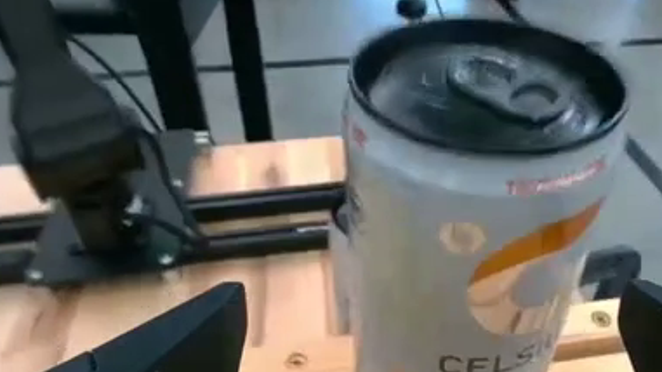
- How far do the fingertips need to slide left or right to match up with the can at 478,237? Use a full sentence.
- The side-to-side move that centers the gripper on the can at 478,237 is 7mm to the right.
